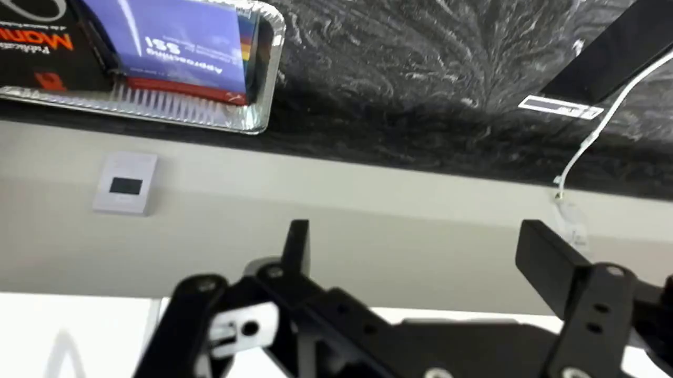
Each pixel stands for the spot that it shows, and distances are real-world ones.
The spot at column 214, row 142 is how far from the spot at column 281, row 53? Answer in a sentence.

The segment joining the spot at column 281, row 53 and the spot at column 214, row 142 has a length of 213 mm.

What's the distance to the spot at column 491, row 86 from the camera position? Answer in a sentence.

The spot at column 491, row 86 appears at a camera distance of 767 mm.

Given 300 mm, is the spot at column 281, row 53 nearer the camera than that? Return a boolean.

False

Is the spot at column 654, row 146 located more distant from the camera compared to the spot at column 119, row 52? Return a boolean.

True

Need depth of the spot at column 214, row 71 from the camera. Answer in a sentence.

Seen from the camera, the spot at column 214, row 71 lies at a depth of 677 mm.

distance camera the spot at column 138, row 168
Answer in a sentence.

The spot at column 138, row 168 appears at a camera distance of 669 mm.

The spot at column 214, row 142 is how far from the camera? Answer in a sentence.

The spot at column 214, row 142 has a depth from the camera of 747 mm.

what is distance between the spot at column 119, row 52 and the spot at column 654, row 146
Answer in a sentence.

Taking depth into account, the spot at column 119, row 52 and the spot at column 654, row 146 are 1191 mm apart.

